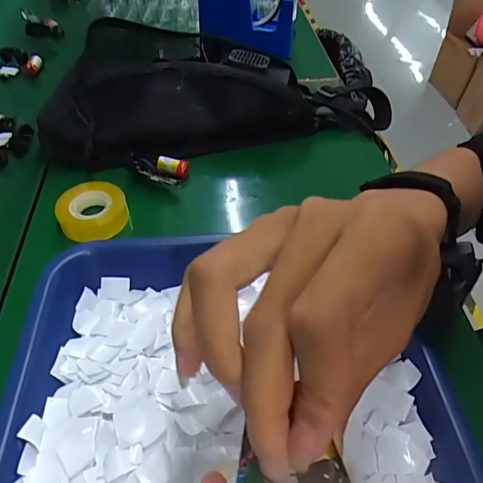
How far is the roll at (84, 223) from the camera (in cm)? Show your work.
Opposite edges: (54, 211), (129, 211)
True size: about 6.5 cm
Size in the image = 129 - 54 = 75 px
Focal length: about 420 px
Depth = focal length * true size / size in the image = 420 * 6.5 / 75 = 36.4 cm
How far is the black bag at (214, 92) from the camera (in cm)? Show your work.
Opposite edges: (39, 138), (385, 94)
True size: about 38.0 cm
Size in the image = sqrt((385 - 39)^2 + (138 - 94)^2) = 349 px
Depth = focal length * true size / size in the image = 420 * 38.0 / 349 = 45.7 cm
